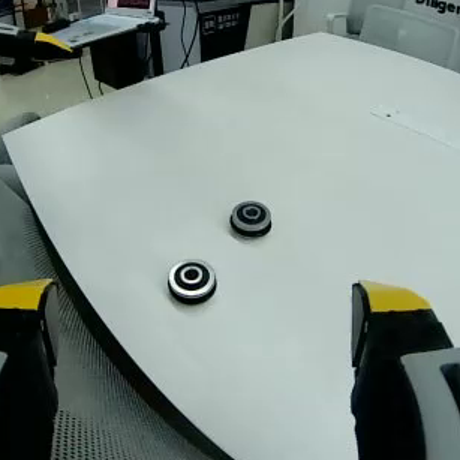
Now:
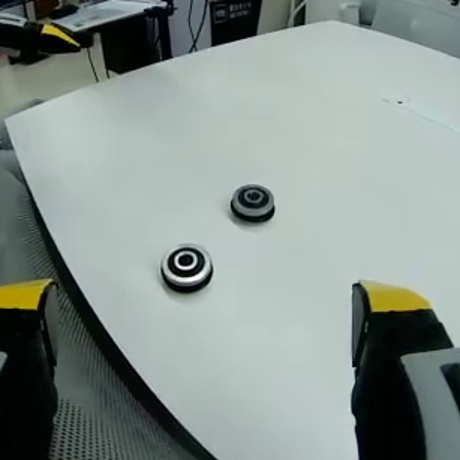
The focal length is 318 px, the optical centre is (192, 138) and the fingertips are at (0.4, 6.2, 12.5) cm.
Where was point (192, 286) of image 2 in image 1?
[197, 298]
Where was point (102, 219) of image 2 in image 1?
[106, 236]
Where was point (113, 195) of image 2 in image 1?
[115, 212]
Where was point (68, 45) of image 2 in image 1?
[60, 51]
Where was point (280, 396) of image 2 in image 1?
[284, 401]
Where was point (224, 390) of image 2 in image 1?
[231, 395]
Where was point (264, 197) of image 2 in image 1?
[261, 212]
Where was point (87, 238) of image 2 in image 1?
[93, 255]
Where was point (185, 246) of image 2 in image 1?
[189, 261]
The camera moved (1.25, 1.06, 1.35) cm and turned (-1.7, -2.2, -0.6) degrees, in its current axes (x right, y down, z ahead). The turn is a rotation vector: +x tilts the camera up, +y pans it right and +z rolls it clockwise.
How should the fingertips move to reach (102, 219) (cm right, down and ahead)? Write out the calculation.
Same point in image 1: (106, 236)
Lens distortion: too large to triangulate
Depth by eye ≈ 31.9 cm
Right of the camera ≈ -9.5 cm
Down from the camera ≈ 8.6 cm
Offset = (right, down, depth) - fingertips = (-9.5, 8.6, 31.9) - (0.4, 6.2, 12.5) = (-9.9, 2.4, 19.4) cm
Between the fingers? no
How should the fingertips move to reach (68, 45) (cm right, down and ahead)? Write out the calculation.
Same point in image 1: (60, 51)
Lens distortion: too large to triangulate
Depth by eye ≈ 29.9 cm
Right of the camera ≈ -12.8 cm
Down from the camera ≈ -9.5 cm
Offset = (right, down, depth) - fingertips = (-12.8, -9.5, 29.9) - (0.4, 6.2, 12.5) = (-13.2, -15.7, 17.4) cm
Between the fingers? no
